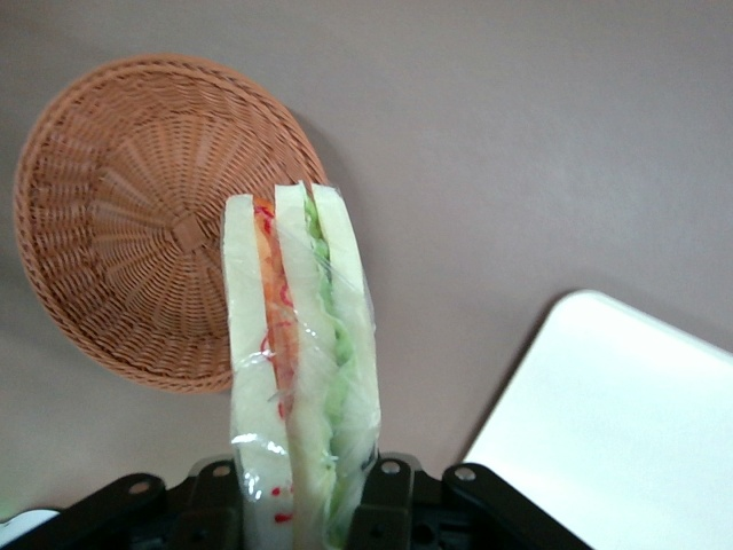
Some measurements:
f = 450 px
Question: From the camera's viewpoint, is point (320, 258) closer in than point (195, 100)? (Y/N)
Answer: Y.

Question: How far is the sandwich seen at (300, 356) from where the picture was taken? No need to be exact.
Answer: Around 13 cm.

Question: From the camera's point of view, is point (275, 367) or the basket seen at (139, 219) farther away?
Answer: The basket seen at (139, 219).

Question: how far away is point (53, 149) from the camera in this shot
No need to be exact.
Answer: Around 39 cm.

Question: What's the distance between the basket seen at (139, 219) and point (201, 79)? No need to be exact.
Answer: Around 15 cm.

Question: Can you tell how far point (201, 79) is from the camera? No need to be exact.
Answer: Around 36 cm.

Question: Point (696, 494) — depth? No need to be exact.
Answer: Around 44 cm.

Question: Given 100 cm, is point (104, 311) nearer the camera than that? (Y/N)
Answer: Y.

